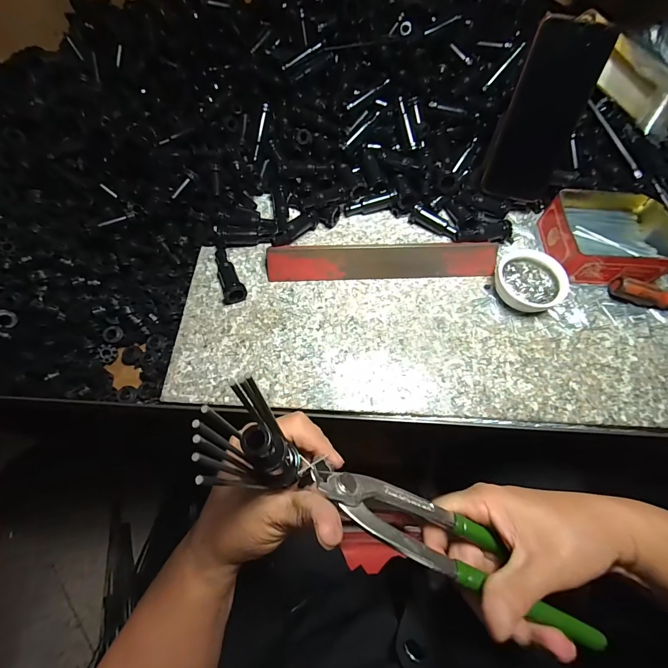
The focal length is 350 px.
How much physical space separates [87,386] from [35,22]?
51.5 cm

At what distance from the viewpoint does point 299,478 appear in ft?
0.66

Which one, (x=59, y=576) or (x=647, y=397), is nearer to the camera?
(x=647, y=397)

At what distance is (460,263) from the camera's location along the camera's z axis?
0.41 meters

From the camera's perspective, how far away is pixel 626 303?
39.7 centimetres

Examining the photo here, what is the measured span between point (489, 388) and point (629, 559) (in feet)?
0.53

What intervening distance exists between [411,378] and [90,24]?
0.66 meters

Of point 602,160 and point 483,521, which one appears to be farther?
point 602,160

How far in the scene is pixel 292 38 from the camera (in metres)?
0.47

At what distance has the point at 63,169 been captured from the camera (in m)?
0.39

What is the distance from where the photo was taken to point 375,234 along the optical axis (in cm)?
43.6

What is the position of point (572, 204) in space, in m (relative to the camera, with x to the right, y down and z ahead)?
(0.295, -0.160, 0.434)

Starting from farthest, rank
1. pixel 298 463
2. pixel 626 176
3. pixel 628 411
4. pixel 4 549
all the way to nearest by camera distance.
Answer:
pixel 4 549 > pixel 626 176 > pixel 628 411 > pixel 298 463

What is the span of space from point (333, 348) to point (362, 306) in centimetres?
6.0

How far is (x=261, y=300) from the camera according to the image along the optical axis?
1.269 feet

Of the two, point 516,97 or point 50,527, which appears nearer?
point 516,97

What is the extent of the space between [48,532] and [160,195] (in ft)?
3.62

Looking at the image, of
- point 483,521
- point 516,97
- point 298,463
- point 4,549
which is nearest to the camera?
point 298,463

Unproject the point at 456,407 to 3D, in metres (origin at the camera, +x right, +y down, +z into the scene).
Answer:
(0.118, 0.071, 0.340)

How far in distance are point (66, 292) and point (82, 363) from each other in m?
0.08

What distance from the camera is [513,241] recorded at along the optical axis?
437mm

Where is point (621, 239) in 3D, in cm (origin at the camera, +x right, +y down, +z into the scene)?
(34.7, -11.4, 42.4)

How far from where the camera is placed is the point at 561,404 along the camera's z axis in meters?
0.34
